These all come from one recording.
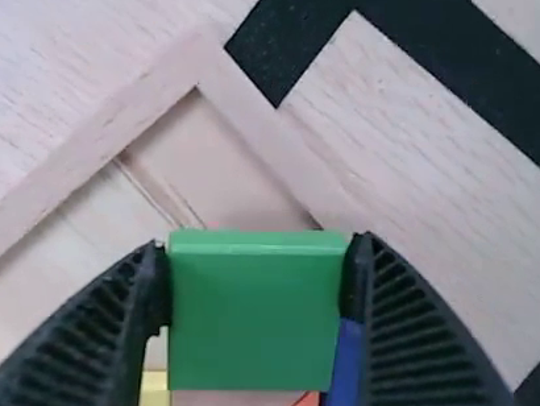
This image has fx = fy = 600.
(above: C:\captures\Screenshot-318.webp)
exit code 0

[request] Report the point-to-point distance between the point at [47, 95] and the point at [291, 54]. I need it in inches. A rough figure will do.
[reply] 2 in
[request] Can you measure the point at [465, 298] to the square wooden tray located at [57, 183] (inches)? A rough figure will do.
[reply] 4 in
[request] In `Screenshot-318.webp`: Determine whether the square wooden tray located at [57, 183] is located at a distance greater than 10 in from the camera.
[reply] no
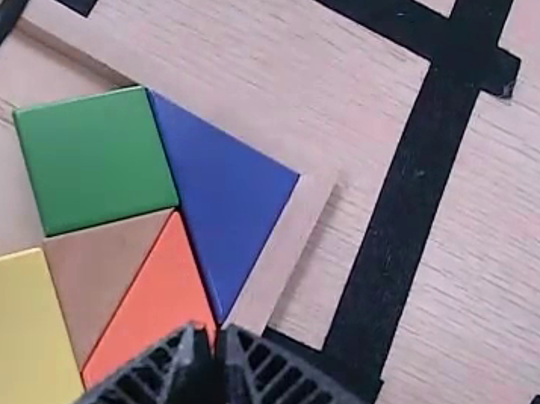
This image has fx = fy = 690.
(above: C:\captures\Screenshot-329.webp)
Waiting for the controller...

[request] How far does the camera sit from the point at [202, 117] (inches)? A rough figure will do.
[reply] 8 in
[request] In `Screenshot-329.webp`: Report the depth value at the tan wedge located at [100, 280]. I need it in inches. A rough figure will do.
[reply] 7 in
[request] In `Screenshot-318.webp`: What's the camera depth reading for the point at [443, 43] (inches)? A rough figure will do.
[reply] 6 in
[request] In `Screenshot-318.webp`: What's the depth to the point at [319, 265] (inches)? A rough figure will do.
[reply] 5 in
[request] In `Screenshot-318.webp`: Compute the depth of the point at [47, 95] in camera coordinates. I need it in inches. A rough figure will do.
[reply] 5 in
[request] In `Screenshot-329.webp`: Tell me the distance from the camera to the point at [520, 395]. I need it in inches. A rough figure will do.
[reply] 8 in
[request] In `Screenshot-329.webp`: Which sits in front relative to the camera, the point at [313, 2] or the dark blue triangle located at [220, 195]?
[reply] the dark blue triangle located at [220, 195]
